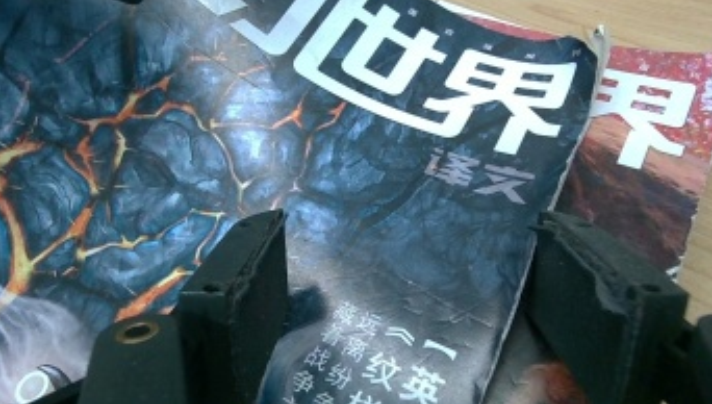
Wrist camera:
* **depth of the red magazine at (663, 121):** 130 millimeters.
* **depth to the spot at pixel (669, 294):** 60 millimeters.
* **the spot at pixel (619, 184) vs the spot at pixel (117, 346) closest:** The spot at pixel (117, 346).
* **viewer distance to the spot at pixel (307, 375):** 87 millimeters.
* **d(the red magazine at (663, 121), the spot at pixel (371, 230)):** 93 millimeters.
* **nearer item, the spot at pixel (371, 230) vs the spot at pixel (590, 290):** The spot at pixel (590, 290).
